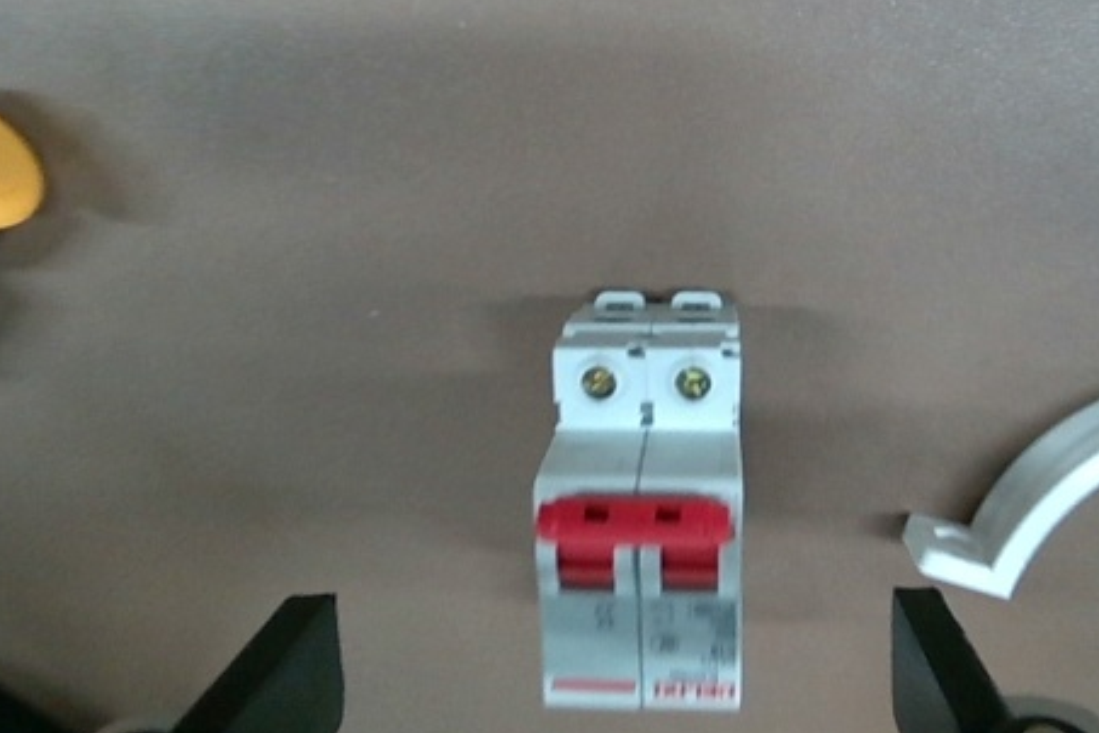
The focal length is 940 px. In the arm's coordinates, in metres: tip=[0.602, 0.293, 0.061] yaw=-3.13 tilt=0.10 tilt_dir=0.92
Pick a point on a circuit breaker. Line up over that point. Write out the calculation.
Circuit breaker: pixel (639, 508)
Going straight down, the gripper lands at: (616, 607)
Gap right in the image ≈ 0.005 m
Gap up in the image ≈ 0.023 m
Image right, in the arm's axes = (cos(yaw), sin(yaw)) = (cos(-3.13), sin(-3.13)) = (-1.000, -0.012)
Image up, in the arm's axes = (-sin(yaw), cos(yaw)) = (0.012, -1.000)
Move = gap right × image right + gap up × image up = 0.005 × (-1.000, -0.012) + 0.023 × (0.012, -1.000) = (-0.005, -0.023) m
New position = tip + move = (0.602, 0.293) + (-0.005, -0.023) = (0.597, 0.270) m
Distance to move = √((-0.005)² + (-0.023)²) = 0.024 m
Lined up before moving (within 0.02 m)? 0.024 ≥ 0.02, so no
